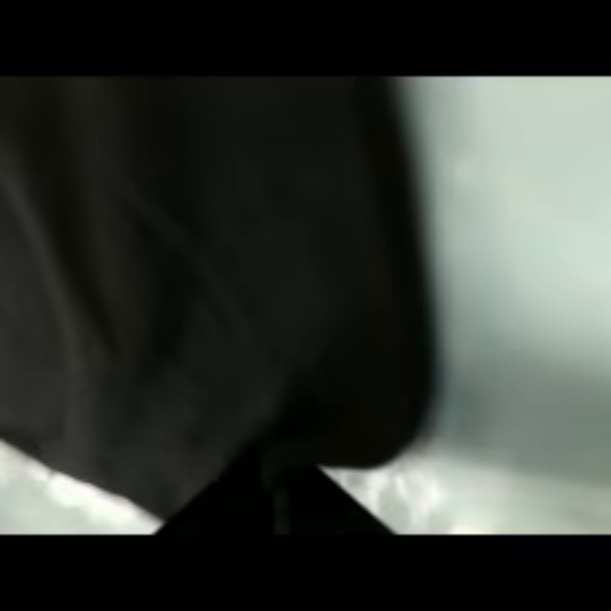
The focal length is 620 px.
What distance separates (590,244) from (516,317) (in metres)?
0.020

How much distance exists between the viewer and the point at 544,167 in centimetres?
10.0

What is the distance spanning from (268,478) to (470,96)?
0.381 ft

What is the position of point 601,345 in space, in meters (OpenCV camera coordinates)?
(0.060, 0.001, 0.112)

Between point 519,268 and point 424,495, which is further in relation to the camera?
point 424,495

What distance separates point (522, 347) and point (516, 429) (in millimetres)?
24

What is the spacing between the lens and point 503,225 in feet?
0.358

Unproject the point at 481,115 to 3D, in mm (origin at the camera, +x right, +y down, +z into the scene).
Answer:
(36, -37, 103)

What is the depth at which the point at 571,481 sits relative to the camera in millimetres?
137

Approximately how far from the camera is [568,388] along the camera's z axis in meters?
0.121

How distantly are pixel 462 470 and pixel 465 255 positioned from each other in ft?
0.198

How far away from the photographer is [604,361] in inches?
4.48

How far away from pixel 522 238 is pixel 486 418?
0.048 meters

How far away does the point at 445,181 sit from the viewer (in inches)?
4.49

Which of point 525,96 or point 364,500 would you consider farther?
point 364,500

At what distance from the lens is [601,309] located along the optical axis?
108 millimetres

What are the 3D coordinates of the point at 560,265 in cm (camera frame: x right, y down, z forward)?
(5.1, -1.3, 10.7)

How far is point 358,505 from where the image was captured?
0.145 meters

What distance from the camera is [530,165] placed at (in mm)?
101
